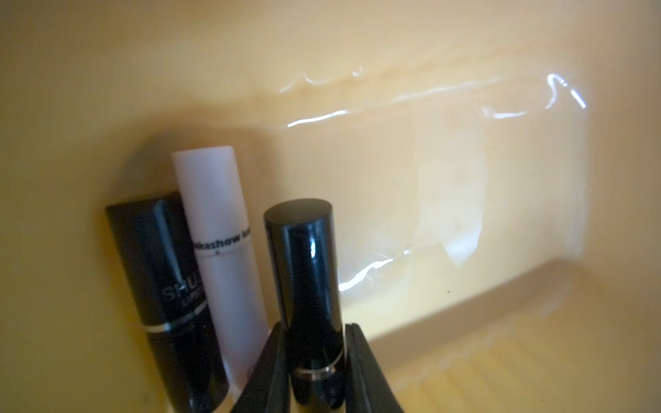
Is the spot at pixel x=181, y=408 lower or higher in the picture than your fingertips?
lower
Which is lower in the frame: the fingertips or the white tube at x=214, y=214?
the fingertips
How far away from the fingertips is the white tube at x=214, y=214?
approximately 6.3cm
